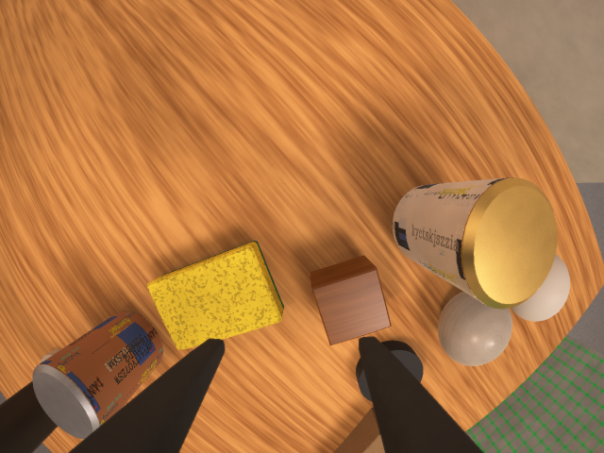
- Where does the can seen at <480, 236> sit laterally compared with the fingertips in mm? Digits only. Positive means left.
= -84
- In which direction and by how much should the end effector translate sideways to align with the block seen at <350, 299> in mm? Digits only. Count left as positive.
= -35
- how far ahead of the gripper tips is the can seen at <97, 373> along its axis
I need it in mm. Digits only.
= 31
- Figure out the distance from the fingertips to the ball seen at <547, 294>. I need it in mm. Digits only.
= 214
- Want to know: the ball seen at <473, 330> or the sponge seen at <217, 296>, nearer the gripper tips?
= sponge
- Is the spot at pixel <375, 129> positioned less than 70 millimeters from the arm's fingertips?
= No
- tcp to the can seen at <480, 236> along the approach axis, how far
I need it in mm. Digits only.
= 10
- Aligning with the can seen at <97, 373>. Lateral correction? Vertical correction in mm? Digits only. Positive means left and down.
= (138, 58)
